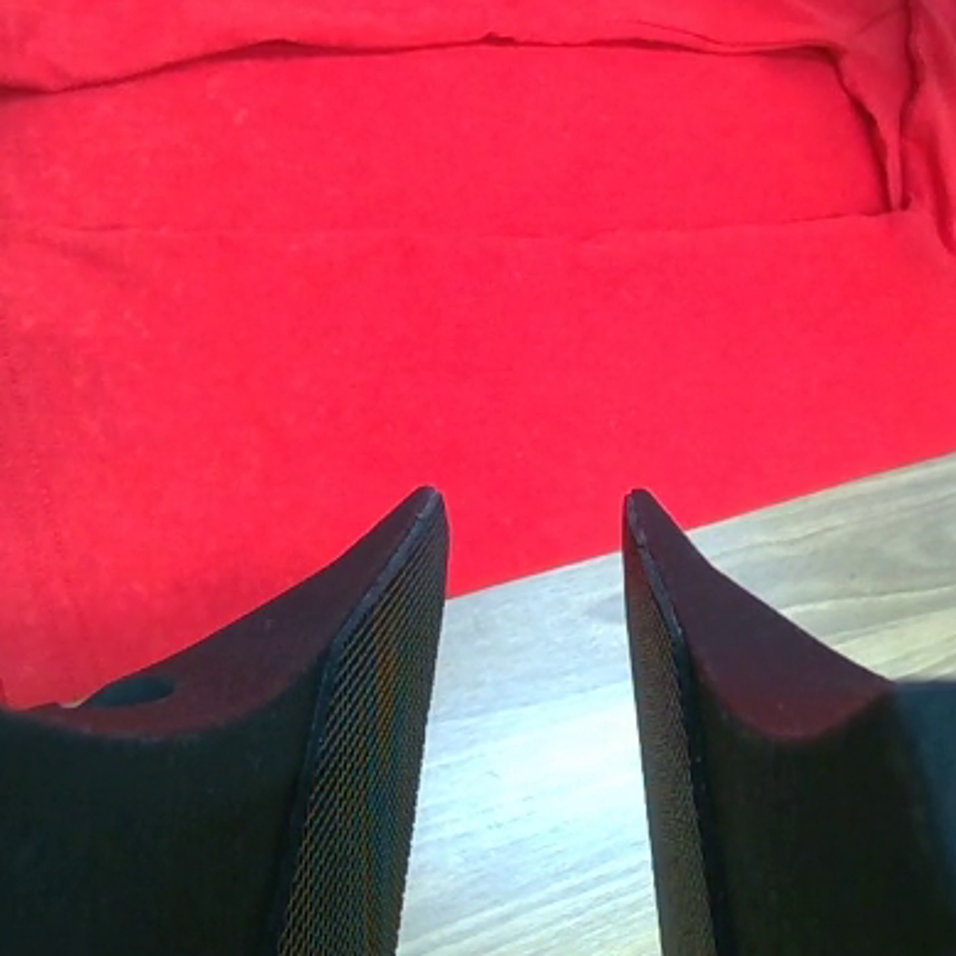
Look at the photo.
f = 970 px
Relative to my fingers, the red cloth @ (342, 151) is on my left.
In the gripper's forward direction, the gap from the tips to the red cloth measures 16.9 centimeters.
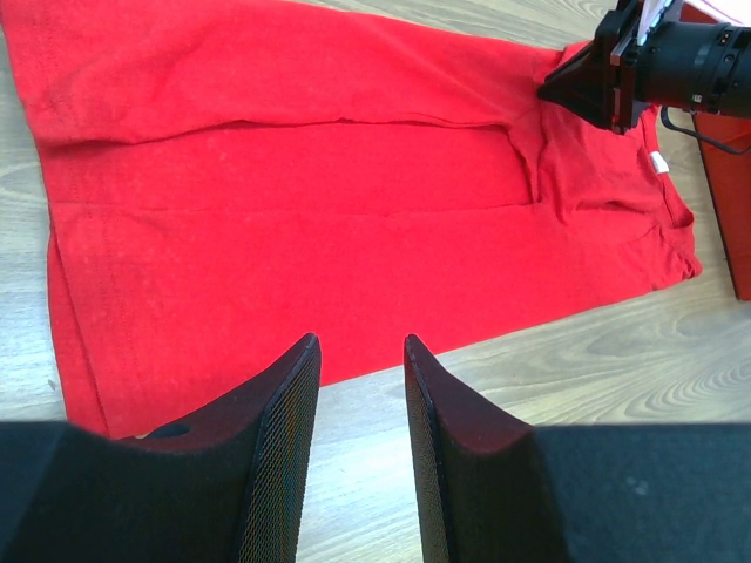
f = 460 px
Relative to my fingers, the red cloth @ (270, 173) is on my left.
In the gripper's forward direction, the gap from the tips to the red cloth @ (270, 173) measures 16.9 centimeters.
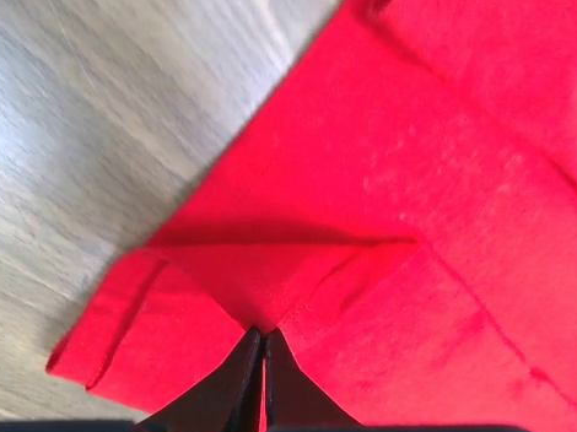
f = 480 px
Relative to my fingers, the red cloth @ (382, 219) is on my right.
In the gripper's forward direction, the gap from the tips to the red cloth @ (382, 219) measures 4.9 centimeters.
